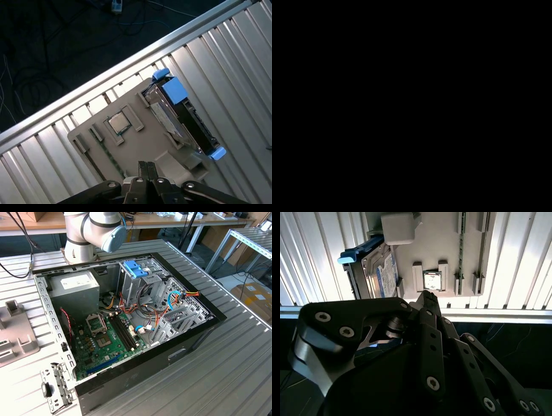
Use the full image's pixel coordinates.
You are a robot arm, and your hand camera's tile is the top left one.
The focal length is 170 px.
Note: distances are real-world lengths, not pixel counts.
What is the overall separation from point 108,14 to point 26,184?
1149 millimetres

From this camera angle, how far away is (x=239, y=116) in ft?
1.149

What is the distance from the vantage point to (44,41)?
3.701 ft

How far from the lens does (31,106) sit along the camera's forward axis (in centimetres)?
112.9

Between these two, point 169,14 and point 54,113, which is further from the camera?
point 169,14

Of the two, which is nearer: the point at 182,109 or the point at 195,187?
the point at 195,187

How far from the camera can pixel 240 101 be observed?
35.2cm

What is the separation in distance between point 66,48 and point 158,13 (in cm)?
68.9

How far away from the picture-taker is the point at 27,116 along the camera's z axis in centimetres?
113.0

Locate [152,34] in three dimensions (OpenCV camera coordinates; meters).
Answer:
(0.118, -0.494, 1.181)

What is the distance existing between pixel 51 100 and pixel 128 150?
982mm

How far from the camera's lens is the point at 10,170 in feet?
1.079

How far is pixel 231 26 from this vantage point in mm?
360

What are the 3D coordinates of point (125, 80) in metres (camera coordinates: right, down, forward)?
(-0.022, -0.049, 0.347)

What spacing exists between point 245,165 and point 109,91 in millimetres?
321

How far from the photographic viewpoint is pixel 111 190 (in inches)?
4.00
